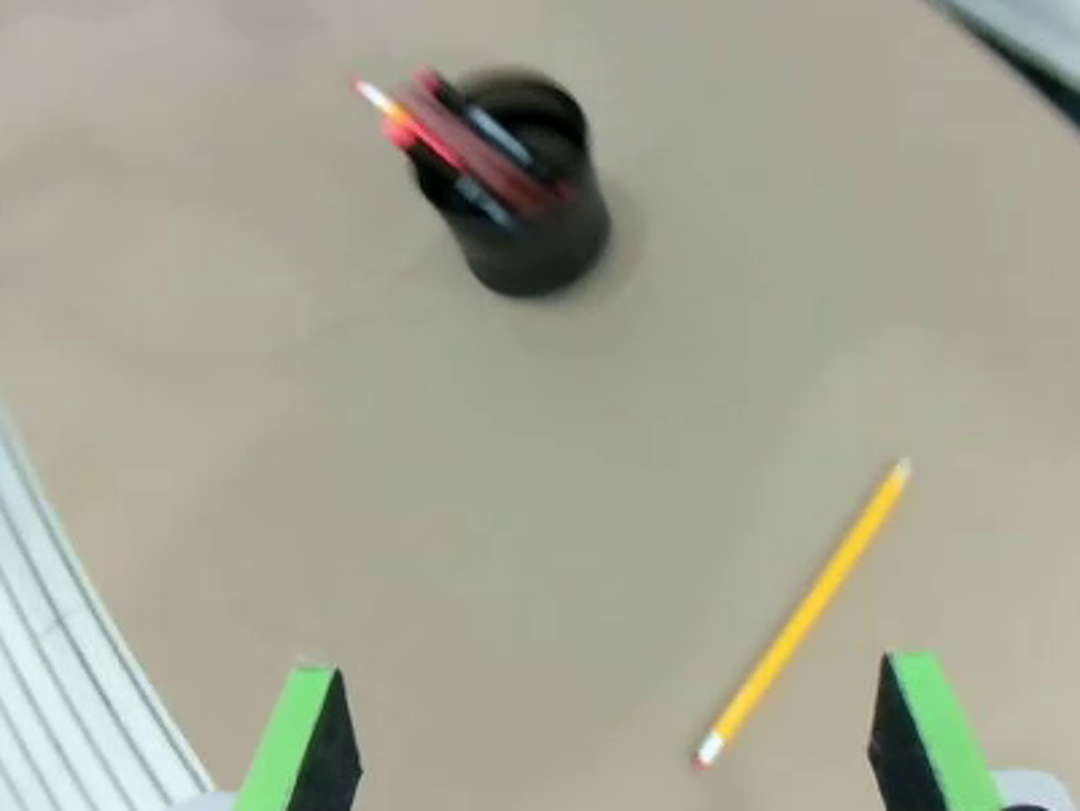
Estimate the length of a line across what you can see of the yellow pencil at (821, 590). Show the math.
Physical size ≈ 17.8 cm
Endpoints: (700, 766), (909, 465)
Size in the image = √((909 - 700)² + (766 - 465)²) = 366 px
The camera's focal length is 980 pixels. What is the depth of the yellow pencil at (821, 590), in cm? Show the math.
Depth = focal length · physical size / size in the image = 980 · 17.8 / 366 = 47.7 cm
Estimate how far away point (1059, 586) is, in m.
0.446
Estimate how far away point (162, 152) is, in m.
0.573
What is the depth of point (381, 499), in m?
0.498
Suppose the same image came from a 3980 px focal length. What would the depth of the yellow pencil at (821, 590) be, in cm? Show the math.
Depth = focal length · physical size / size in the image = 3980 · 17.8 / 366 = 193.6 cm
